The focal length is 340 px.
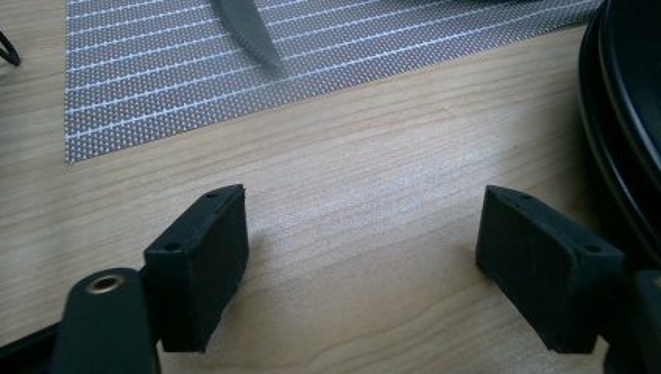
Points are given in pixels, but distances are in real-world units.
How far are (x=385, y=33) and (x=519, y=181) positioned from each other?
0.088m

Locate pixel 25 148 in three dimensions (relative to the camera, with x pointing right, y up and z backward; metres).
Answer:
(-0.110, 0.014, -0.121)

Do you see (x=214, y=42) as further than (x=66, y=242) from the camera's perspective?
Yes

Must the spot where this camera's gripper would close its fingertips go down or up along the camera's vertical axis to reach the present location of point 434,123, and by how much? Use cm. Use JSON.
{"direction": "up", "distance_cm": 3.1}

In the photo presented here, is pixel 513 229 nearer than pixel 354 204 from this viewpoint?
Yes

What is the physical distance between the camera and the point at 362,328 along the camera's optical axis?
0.093 meters

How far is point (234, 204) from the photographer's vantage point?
0.083 meters

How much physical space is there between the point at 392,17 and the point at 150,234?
139 millimetres

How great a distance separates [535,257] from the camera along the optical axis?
0.231 feet

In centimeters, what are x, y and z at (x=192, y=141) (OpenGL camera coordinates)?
(-5.1, 1.7, -12.4)

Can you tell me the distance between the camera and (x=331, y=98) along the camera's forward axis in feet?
0.440

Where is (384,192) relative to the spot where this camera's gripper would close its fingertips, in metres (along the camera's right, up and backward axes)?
(0.007, 0.005, -0.001)

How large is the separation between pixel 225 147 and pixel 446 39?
109mm

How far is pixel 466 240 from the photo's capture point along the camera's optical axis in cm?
10.6

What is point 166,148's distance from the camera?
0.122 m

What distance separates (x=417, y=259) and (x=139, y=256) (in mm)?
85

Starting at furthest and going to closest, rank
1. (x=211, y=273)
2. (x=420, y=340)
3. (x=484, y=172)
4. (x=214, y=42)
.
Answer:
(x=214, y=42) → (x=484, y=172) → (x=420, y=340) → (x=211, y=273)

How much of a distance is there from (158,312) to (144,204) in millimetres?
58

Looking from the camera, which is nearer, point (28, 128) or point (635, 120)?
point (635, 120)

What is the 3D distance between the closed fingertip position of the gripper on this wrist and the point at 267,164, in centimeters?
3.7

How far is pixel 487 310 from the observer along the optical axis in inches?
3.76

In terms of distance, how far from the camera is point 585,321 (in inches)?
2.48

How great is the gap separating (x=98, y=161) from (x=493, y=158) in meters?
0.141

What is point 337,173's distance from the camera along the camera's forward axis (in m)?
0.117

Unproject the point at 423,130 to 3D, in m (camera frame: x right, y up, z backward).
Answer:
(0.035, 0.022, -0.127)

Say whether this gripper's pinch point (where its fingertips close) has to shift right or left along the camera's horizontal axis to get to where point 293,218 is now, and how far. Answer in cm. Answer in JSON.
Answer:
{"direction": "left", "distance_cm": 2.3}

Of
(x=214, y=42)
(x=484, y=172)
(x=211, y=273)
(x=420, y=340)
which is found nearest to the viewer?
(x=211, y=273)
